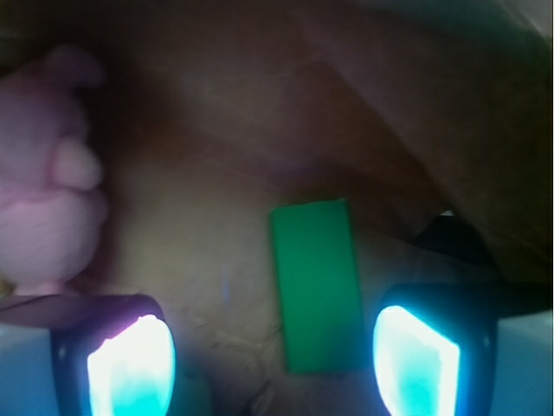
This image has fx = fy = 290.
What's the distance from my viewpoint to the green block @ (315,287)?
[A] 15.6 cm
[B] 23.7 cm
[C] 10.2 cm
C
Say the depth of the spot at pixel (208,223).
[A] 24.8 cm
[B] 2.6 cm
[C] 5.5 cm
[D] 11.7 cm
D
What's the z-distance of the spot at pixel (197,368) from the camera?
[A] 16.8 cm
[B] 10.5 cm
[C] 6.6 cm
B
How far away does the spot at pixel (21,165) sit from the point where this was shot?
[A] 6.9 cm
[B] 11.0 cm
A
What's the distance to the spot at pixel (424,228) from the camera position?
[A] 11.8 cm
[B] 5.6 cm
A
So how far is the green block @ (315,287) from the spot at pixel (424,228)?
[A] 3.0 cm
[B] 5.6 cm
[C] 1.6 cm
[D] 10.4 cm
B
